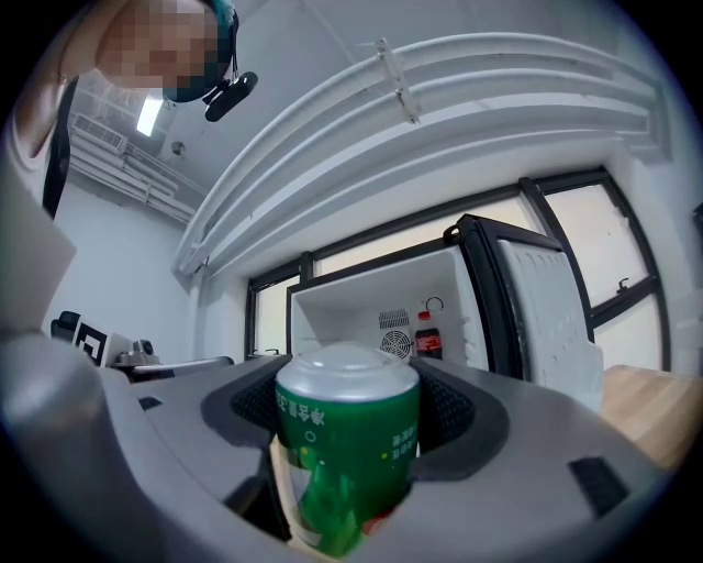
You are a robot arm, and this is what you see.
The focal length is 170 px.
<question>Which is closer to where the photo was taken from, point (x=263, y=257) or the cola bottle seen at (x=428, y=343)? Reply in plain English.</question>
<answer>In the depth comparison of point (x=263, y=257) and the cola bottle seen at (x=428, y=343), the closer one is the cola bottle seen at (x=428, y=343).</answer>
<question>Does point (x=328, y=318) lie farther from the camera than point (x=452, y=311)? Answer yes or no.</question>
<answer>yes</answer>
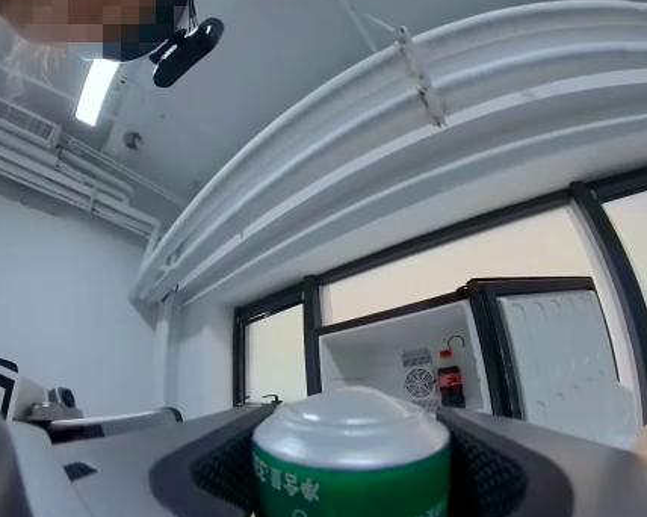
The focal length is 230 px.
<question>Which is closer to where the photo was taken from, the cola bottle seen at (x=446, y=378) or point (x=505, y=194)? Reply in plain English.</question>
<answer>In the depth comparison of the cola bottle seen at (x=446, y=378) and point (x=505, y=194), the closer one is the cola bottle seen at (x=446, y=378).</answer>
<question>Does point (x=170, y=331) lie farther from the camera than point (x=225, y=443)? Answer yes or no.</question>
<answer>yes</answer>
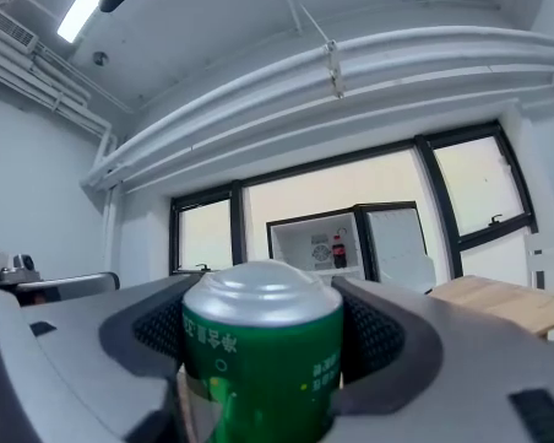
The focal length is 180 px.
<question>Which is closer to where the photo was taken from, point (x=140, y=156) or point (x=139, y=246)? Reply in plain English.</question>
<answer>In the depth comparison of point (x=140, y=156) and point (x=139, y=246), the closer one is point (x=140, y=156).</answer>
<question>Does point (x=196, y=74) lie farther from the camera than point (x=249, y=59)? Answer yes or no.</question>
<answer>yes</answer>
